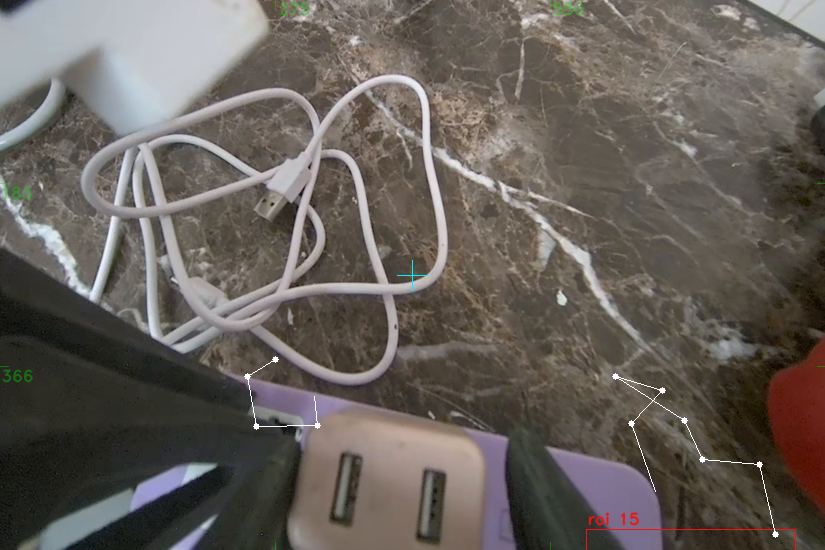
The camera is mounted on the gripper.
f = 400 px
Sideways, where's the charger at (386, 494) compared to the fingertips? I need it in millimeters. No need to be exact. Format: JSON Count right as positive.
{"right_mm": -4}
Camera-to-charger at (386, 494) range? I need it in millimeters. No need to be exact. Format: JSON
{"answer_mm": 81}
